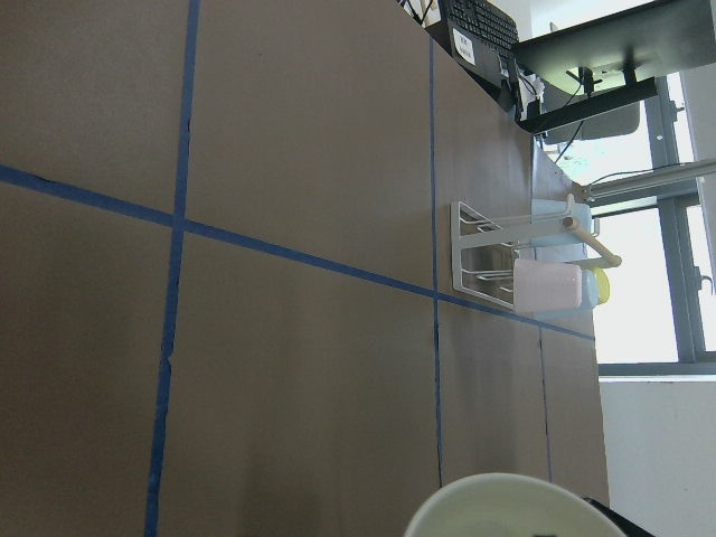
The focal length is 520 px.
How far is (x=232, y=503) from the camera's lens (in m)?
0.406

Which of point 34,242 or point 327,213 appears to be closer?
point 34,242

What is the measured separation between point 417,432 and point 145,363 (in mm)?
365

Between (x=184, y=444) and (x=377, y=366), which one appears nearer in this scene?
(x=184, y=444)

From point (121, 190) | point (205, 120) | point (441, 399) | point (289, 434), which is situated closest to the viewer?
point (121, 190)

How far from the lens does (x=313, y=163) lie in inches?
21.19

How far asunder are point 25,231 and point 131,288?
7.5cm

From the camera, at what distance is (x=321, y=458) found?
0.491 metres

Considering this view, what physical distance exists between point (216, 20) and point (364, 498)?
0.478m

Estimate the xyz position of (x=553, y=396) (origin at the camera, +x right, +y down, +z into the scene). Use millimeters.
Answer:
(380, 244, 1016)

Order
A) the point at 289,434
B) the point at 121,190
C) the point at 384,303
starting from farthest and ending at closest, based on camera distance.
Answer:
the point at 384,303 → the point at 289,434 → the point at 121,190

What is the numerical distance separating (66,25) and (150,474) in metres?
0.312

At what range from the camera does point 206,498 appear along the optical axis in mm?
389

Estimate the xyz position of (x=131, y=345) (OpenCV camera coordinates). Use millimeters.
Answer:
(-157, 51, 359)

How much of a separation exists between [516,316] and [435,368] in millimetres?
302

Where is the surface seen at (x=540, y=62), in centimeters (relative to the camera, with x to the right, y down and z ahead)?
(37.2, -42.8, 106.2)

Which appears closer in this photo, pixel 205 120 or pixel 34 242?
pixel 34 242

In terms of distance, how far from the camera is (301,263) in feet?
1.652

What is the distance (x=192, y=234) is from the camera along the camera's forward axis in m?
0.410

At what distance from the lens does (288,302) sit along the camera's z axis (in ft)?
1.585

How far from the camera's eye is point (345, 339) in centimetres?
54.1

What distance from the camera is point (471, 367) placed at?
0.757 meters

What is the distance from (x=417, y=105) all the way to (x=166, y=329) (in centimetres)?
50.0
